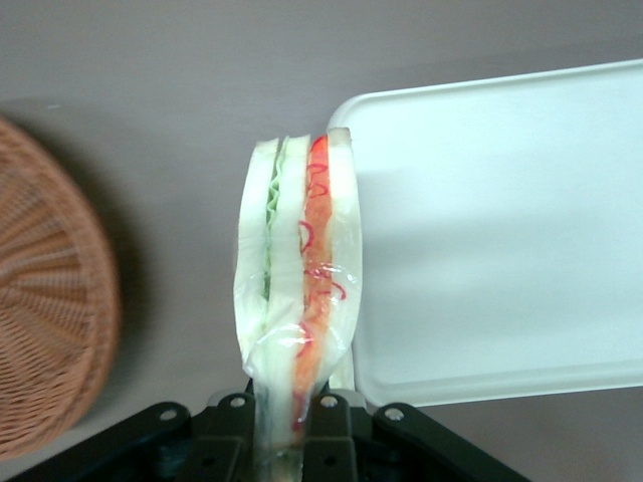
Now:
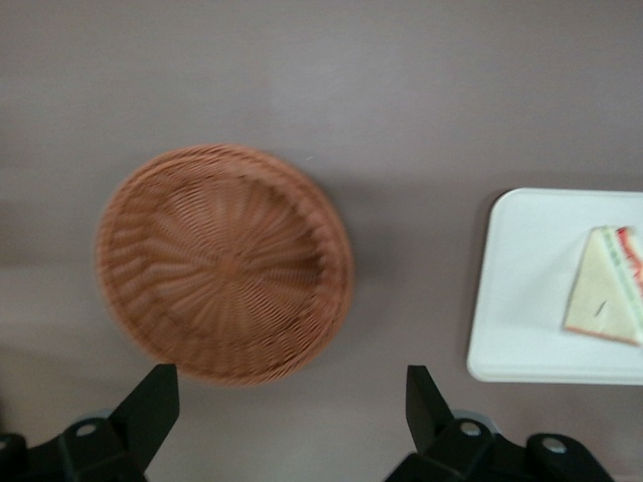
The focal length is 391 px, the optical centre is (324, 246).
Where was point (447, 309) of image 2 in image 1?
hidden
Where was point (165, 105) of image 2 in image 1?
out of view
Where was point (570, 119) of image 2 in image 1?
out of view
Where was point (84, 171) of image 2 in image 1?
out of view
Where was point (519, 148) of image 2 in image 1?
[346, 39]
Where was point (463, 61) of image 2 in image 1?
out of view
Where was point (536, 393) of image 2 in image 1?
[476, 420]
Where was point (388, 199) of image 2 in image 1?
[173, 150]
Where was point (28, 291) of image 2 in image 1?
out of view
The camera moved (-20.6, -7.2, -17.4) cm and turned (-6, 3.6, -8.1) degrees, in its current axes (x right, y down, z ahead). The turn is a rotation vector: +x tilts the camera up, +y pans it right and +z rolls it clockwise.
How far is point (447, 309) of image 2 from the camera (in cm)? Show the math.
Match in image 1: hidden, so can't triangulate
Depth by eye ≈ 51.6 cm
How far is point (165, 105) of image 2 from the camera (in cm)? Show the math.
Match in image 1: out of view, so can't triangulate
Depth by eye ≈ 44.4 cm
